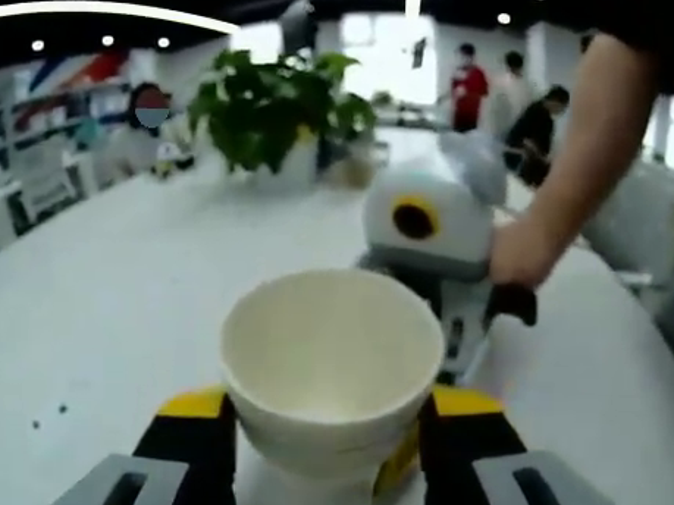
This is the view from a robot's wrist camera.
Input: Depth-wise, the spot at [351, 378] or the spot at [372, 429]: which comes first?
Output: the spot at [372, 429]
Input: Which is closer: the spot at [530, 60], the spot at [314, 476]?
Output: the spot at [314, 476]
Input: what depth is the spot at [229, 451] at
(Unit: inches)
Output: 3.1 inches
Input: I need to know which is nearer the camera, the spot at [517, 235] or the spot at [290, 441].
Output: the spot at [290, 441]
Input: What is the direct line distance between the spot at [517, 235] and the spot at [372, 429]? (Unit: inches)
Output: 7.4 inches
